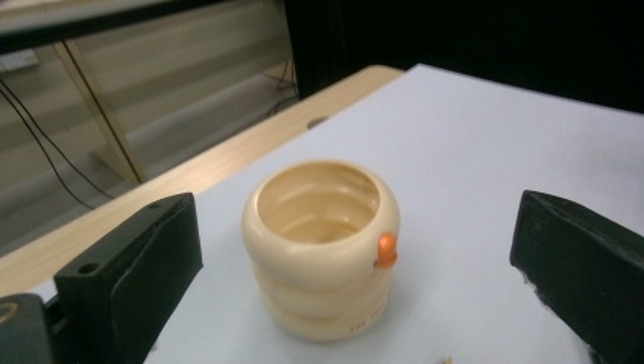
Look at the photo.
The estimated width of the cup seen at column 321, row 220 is 86 millimeters.
